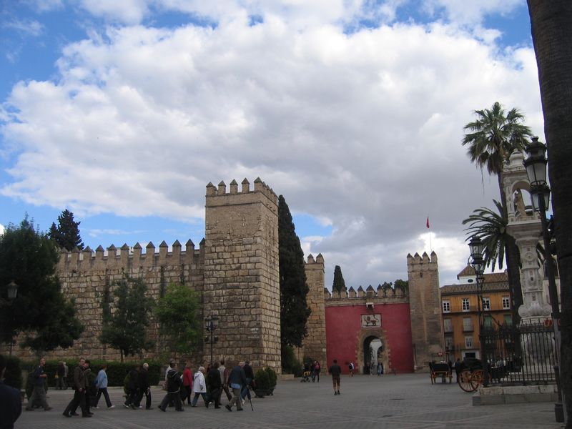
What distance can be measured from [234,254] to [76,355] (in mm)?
11097

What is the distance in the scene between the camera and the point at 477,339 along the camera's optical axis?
164ft

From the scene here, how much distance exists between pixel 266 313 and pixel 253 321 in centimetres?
99

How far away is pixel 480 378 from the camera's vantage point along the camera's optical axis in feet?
53.7

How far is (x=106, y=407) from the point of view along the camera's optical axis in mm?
15398

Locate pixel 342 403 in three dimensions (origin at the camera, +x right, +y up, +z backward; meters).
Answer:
(1.52, -5.04, -15.27)

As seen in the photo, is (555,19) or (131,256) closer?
(555,19)

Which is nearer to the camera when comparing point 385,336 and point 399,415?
point 399,415

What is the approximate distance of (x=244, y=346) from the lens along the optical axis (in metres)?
28.4

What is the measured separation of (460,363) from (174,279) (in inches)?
656

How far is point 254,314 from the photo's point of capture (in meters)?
28.7

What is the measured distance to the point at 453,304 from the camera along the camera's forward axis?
53.7 m

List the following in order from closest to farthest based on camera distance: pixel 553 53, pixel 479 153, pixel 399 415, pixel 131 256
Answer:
pixel 553 53 → pixel 399 415 → pixel 479 153 → pixel 131 256

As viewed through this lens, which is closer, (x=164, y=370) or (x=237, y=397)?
(x=237, y=397)

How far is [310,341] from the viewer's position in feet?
133

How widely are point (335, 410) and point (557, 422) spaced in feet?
17.9

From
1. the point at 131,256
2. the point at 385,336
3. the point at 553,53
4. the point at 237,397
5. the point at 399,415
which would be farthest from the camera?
the point at 385,336

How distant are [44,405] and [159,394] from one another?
6355mm

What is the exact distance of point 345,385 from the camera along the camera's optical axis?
83.0 feet

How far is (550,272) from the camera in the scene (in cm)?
911

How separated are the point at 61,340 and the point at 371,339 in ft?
82.5

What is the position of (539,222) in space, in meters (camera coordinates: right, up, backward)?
(6.80, -0.22, -15.35)

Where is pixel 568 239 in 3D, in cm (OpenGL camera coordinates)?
(261, -23, -528)
